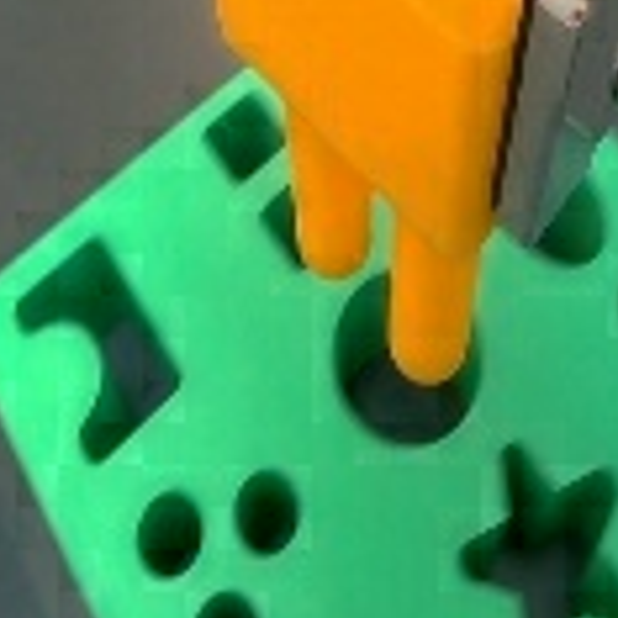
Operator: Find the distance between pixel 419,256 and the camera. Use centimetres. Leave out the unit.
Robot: 15.9
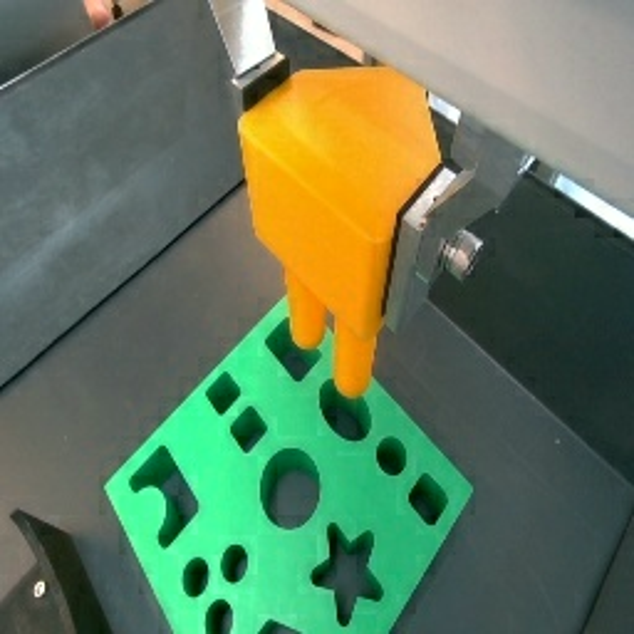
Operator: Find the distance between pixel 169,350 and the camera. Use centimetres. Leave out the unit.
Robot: 44.9
